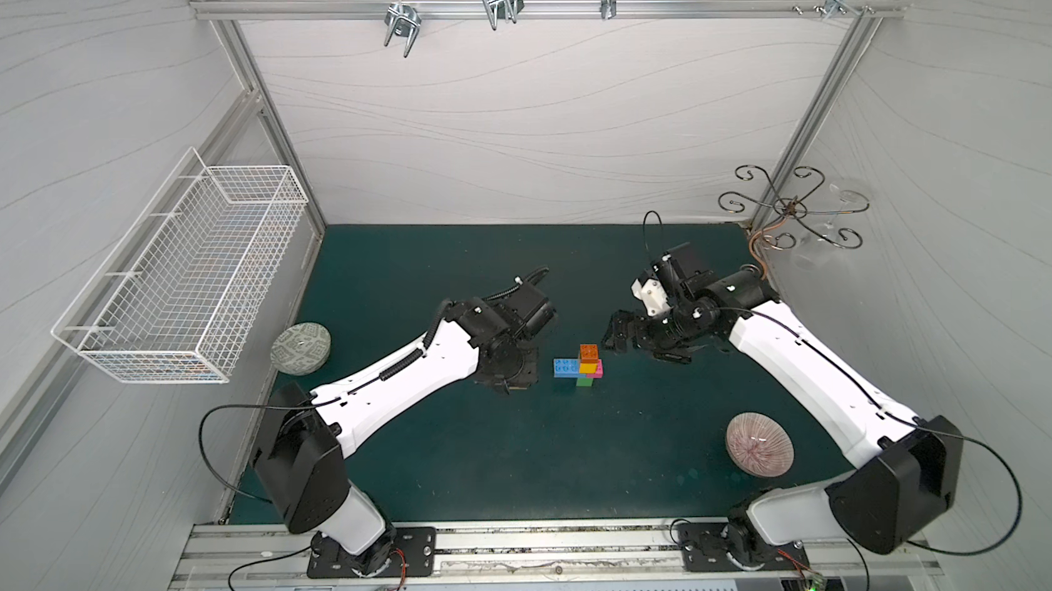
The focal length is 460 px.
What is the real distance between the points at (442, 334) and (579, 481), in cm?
45.9
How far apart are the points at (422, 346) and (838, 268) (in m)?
0.87
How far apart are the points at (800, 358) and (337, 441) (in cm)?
47.7
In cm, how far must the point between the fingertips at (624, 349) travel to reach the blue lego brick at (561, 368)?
16.1
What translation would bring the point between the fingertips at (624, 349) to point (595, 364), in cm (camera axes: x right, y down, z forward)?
-3.9, 4.2, 7.5
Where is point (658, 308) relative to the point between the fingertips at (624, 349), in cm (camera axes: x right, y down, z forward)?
3.7, -7.7, -7.0
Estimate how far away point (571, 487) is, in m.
0.82
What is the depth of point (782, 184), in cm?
113.8
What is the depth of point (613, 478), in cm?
82.8
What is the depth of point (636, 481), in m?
0.83
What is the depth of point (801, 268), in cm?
93.3
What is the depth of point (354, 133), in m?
1.04
